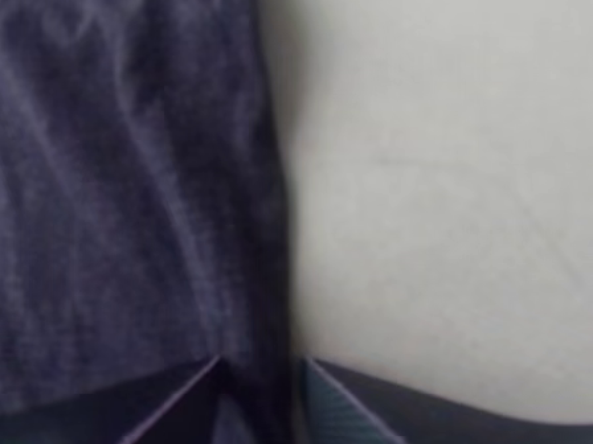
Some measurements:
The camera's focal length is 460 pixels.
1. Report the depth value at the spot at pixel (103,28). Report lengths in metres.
roughly 0.133 metres
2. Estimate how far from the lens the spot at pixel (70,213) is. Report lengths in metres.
roughly 0.128 metres
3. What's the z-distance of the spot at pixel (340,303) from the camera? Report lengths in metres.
roughly 0.114 metres
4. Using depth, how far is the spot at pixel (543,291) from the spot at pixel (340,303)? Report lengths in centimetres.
roughly 5.4 centimetres
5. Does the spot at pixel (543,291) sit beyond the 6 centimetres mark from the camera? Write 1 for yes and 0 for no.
1
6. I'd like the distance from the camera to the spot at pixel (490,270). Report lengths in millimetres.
roughly 108 millimetres
